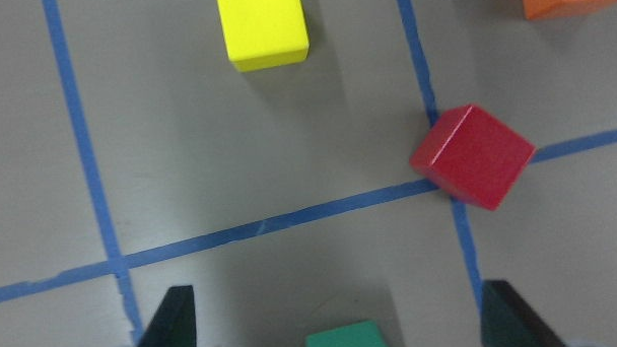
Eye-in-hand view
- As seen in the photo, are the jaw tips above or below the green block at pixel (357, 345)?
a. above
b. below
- a
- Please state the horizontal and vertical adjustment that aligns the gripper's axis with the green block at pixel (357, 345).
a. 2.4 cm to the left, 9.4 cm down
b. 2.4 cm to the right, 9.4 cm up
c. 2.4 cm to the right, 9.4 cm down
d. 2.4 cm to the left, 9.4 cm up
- c
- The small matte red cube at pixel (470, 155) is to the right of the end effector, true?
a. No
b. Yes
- b
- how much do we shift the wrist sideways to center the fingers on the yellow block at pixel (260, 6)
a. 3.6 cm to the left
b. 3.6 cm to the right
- a
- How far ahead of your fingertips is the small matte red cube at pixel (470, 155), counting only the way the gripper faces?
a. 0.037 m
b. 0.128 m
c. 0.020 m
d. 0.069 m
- b
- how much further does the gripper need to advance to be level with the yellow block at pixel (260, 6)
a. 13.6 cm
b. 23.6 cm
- a
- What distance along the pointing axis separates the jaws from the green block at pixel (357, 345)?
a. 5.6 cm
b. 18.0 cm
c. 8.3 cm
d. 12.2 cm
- d
